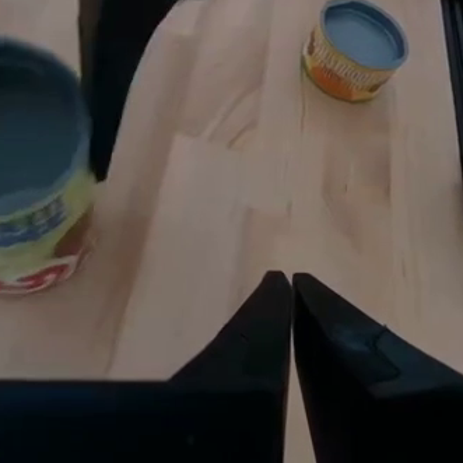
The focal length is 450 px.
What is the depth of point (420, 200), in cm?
29.7
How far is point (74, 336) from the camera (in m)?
0.203
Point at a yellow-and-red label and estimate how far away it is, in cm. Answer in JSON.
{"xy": [348, 80], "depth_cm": 29.9}
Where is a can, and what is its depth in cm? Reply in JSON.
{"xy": [354, 52], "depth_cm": 29.6}
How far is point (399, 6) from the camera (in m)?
0.387
